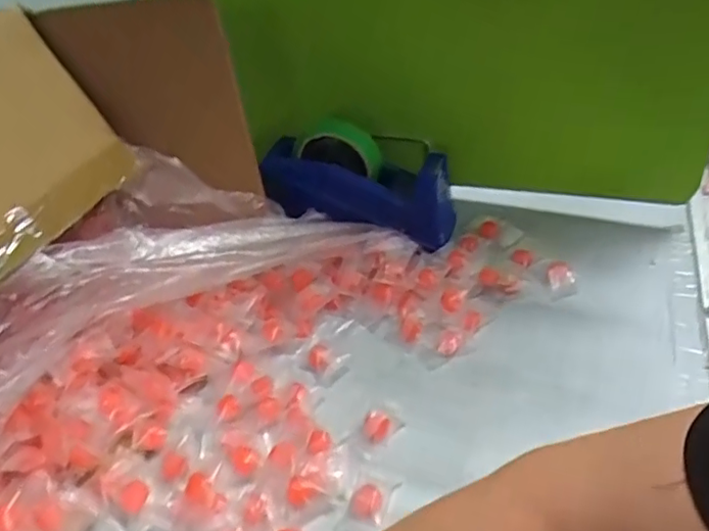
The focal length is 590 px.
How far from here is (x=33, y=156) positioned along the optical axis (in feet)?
1.646

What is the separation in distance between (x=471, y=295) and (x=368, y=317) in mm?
108

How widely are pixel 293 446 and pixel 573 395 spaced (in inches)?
9.56

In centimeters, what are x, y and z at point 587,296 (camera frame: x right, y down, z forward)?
(23.2, 3.1, 58.6)

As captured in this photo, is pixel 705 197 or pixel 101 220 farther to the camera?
pixel 705 197

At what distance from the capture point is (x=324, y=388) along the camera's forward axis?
0.524 m

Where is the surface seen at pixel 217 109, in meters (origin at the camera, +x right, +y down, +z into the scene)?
(-0.117, -0.133, 0.501)

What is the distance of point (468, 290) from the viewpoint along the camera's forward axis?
56.6 cm

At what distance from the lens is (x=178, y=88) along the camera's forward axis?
0.489 m

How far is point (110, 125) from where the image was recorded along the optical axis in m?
0.517

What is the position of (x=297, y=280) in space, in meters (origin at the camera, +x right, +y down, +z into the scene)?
(-0.058, 0.015, 0.599)

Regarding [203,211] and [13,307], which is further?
[203,211]

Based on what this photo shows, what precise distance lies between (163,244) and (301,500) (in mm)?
233

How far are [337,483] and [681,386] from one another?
0.297 metres

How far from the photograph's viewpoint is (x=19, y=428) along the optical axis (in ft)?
1.496

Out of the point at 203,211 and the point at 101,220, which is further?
the point at 203,211

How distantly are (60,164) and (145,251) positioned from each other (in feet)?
0.380

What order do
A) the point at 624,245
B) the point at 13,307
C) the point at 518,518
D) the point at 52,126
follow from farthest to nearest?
the point at 624,245 > the point at 52,126 > the point at 13,307 > the point at 518,518

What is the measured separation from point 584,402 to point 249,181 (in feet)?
1.187

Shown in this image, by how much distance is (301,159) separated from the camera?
636 mm

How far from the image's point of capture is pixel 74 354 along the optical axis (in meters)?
0.488

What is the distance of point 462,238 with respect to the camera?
0.643 m

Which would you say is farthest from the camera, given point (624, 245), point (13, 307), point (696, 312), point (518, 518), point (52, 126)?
point (624, 245)
